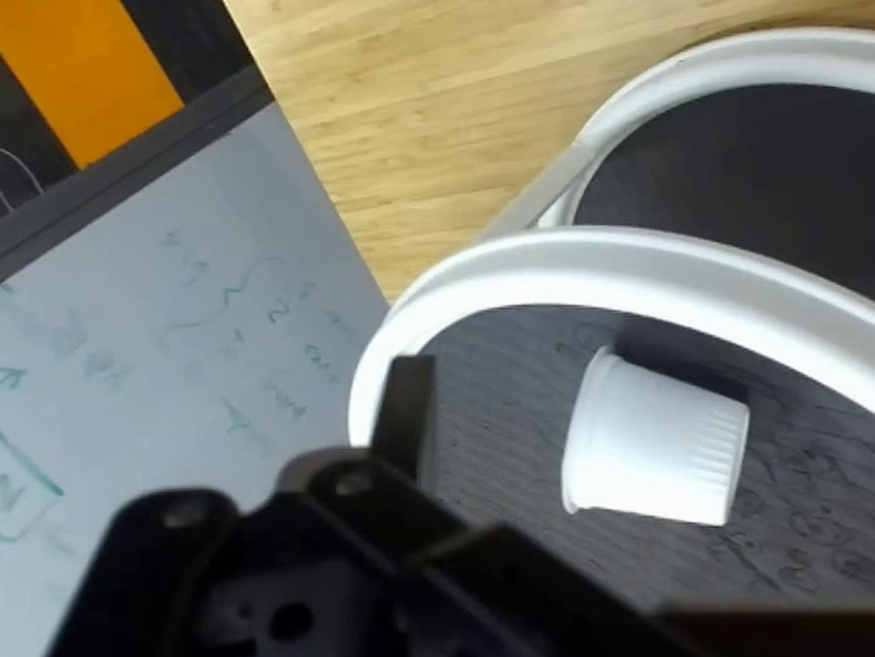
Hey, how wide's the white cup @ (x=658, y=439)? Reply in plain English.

Approximately 49 mm.

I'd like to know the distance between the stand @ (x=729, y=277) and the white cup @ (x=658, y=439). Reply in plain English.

It's about 48 mm.

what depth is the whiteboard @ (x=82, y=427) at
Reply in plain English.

It's 954 mm away.

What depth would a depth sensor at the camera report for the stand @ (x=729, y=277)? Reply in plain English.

258 mm or so.

